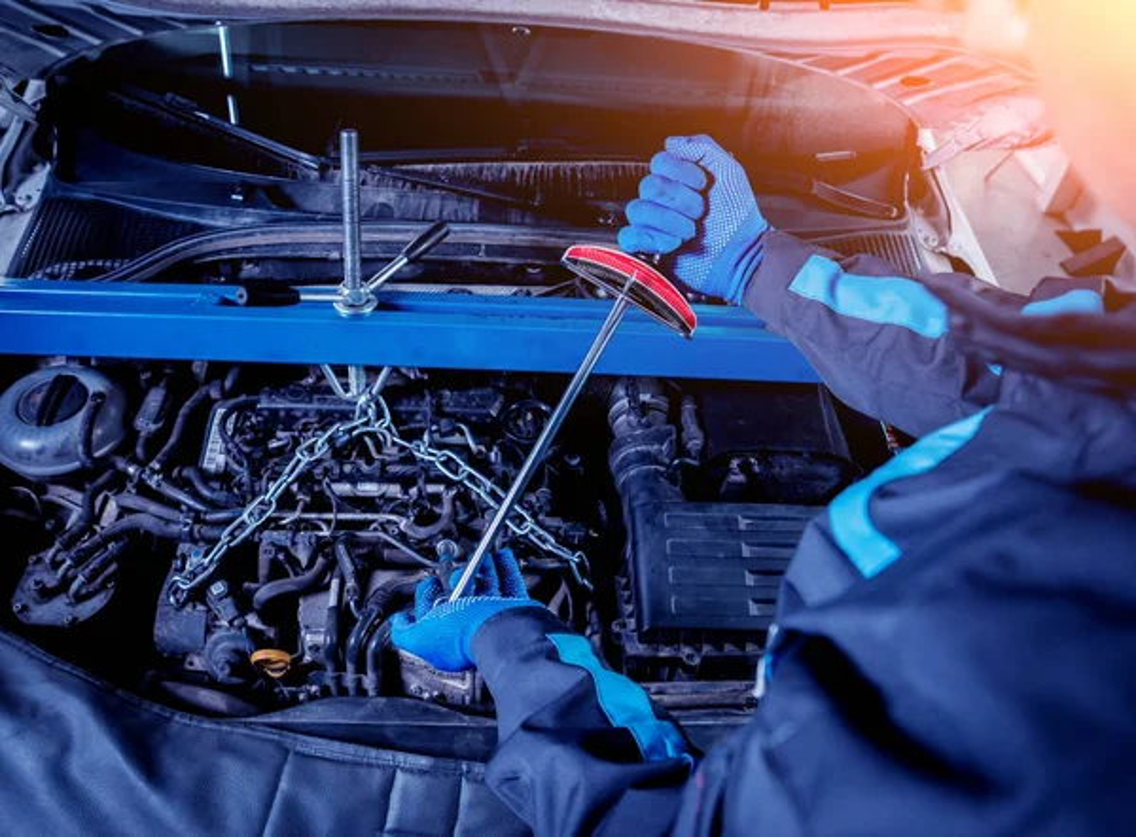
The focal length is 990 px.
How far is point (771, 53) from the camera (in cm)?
117.5
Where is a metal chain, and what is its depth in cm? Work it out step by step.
Pixel: (389, 434)
Edge pixels: (173, 578), (578, 552)
Span in pixels = √((578 − 173)² + (578 − 552)²) = 406 px
Physical span ≈ 42.0 cm
Depth = focal length × physical span / span in pixels = 990 × 42.0 / 406 = 102.4 cm
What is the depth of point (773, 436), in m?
1.079
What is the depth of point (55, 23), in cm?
107.8
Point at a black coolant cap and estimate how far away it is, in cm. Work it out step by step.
Pixel: (52, 402)
Edge pixels: (19, 417), (84, 387)
Span in pixels = √((84 − 19)² + (417 − 387)²) = 72 px
Physical span ≈ 7.6 cm
Depth = focal length × physical span / span in pixels = 990 × 7.6 / 72 = 104.5 cm
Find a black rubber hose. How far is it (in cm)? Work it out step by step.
Pixel: (142, 527)
Edge pixels: (72, 550), (224, 527)
Span in pixels = √((224 − 72)² + (550 − 527)²) = 154 px
Physical span ≈ 16.0 cm
Depth = focal length × physical span / span in pixels = 990 × 16.0 / 154 = 102.9 cm
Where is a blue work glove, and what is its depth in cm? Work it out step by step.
Pixel: (699, 218)
Edge pixels: (667, 141), (737, 302)
Span in pixels = √((737 − 667)² + (302 − 141)²) = 176 px
Physical span ≈ 18.4 cm
Depth = focal length × physical span / span in pixels = 990 × 18.4 / 176 = 103.5 cm
